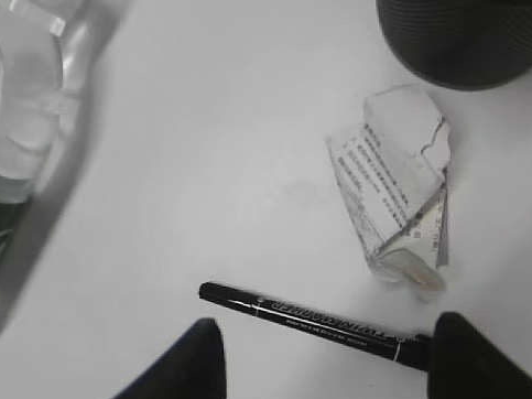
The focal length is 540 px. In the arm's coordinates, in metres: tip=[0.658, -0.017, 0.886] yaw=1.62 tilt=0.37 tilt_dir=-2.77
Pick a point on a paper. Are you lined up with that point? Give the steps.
Paper: at (398, 187)
Spot straight below the gripper: (356, 281)
Error right in the image: about 0.018 m
Error up in the image: about 0.040 m
Image right, in the arm's axes = (cos(yaw), sin(yaw)) = (cos(1.62), sin(1.62)) = (-0.049, 0.999)
Image up, in the arm's axes = (-sin(yaw), cos(yaw)) = (-0.999, -0.049)
Move = error right * image right + error up * image up = 0.018 * (-0.049, 0.999) + 0.040 * (-0.999, -0.049) = (-0.041, 0.016) m
Goal = tip + move = (0.658, -0.017) + (-0.041, 0.016) = (0.617, -0.001) m
Distance to move = sqrt((-0.041)^2 + 0.016^2) = 0.044 m
Lined up (within 0.02 m)? 0.044 >= 0.02, so no
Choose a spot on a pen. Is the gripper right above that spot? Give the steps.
Pen: at (311, 320)
Spot straight below the gripper: (356, 281)
Error right in the image: about -0.020 m
Error up in the image: about -0.017 m
Image right, in the arm's axes = (cos(yaw), sin(yaw)) = (cos(1.62), sin(1.62)) = (-0.049, 0.999)
Image up, in the arm's axes = (-sin(yaw), cos(yaw)) = (-0.999, -0.049)
Move = error right * image right + error up * image up = -0.020 * (-0.049, 0.999) + (-0.017) * (-0.999, -0.049) = (0.018, -0.019) m
Goal = tip + move = (0.658, -0.017) + (0.018, -0.019) = (0.676, -0.036) m
Distance to move = sqrt(0.018^2 + (-0.019)^2) = 0.026 m
Lined up (within 0.02 m)? 0.026 >= 0.02, so no
